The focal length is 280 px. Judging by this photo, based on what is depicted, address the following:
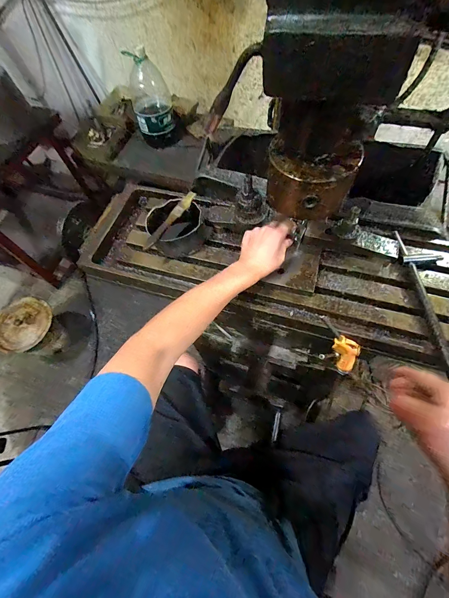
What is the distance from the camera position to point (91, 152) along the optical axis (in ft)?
4.73

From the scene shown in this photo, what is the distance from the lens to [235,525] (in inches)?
13.49

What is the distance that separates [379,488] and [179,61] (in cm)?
219.5

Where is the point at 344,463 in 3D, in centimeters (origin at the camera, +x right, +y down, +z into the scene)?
(23.4, 32.0, 54.4)

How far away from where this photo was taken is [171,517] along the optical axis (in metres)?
0.29

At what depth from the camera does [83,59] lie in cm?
158.8

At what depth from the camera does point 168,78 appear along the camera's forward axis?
5.107ft

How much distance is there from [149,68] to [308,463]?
1.51m

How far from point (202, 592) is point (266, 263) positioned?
384mm

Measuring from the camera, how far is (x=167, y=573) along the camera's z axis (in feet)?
0.66

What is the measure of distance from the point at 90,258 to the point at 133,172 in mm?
1205

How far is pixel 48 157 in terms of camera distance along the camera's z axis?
141.7 cm

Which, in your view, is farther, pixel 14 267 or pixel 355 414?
pixel 14 267

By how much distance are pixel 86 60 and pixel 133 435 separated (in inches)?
83.70

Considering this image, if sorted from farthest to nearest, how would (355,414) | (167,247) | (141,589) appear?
(355,414) → (167,247) → (141,589)

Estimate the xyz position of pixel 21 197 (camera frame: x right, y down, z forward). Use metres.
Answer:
(-1.152, -0.573, 1.583)

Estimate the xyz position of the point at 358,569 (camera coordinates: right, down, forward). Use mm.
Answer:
(505, 1022, 1055)

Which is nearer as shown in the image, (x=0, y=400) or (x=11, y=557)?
(x=11, y=557)

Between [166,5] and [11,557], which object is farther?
[166,5]

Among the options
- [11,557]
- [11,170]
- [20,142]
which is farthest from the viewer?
[11,170]

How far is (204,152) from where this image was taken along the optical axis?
75.0 cm

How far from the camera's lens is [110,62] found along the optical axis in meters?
1.63

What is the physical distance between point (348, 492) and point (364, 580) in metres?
0.88
